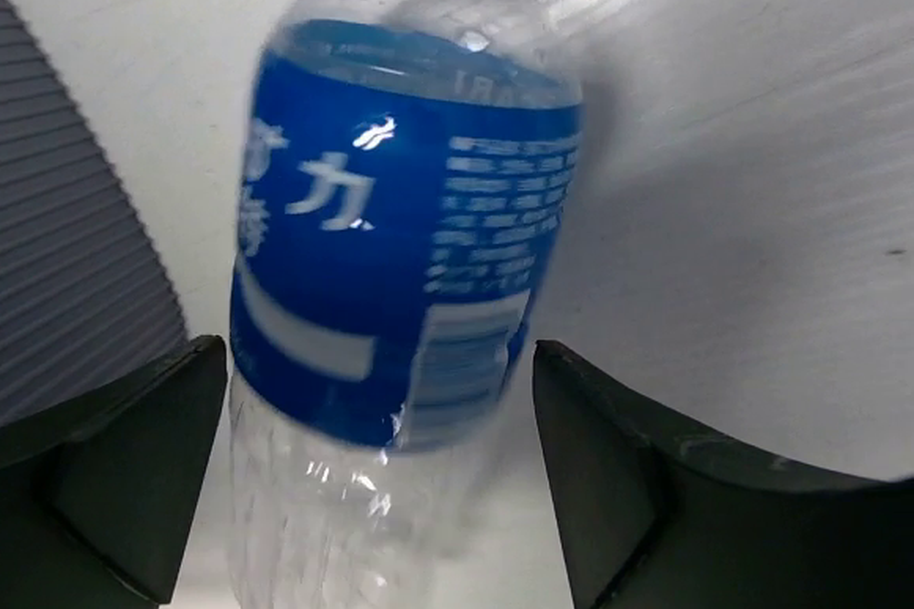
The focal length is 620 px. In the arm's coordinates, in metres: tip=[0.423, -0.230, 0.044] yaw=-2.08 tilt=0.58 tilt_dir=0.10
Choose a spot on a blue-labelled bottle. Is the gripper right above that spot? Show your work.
Blue-labelled bottle: pixel (412, 156)
Going straight down, the gripper lands at: (376, 350)
Error right in the picture ≈ 0.020 m
Error up in the picture ≈ 0.056 m
Picture right, in the arm's axes = (cos(yaw), sin(yaw)) = (cos(-2.08), sin(-2.08)) = (-0.487, -0.873)
Picture up, in the arm's axes = (-sin(yaw), cos(yaw)) = (0.873, -0.487)
Move = error right × picture right + error up × picture up = 0.020 × (-0.487, -0.873) + 0.056 × (0.873, -0.487) = (0.039, -0.045) m
Target = tip + move = (0.423, -0.230) + (0.039, -0.045) = (0.462, -0.275) m
Distance to move = √(0.039² + (-0.045)²) = 0.060 m
Lined up (within 0.02 m)? 0.060 ≥ 0.02, so no
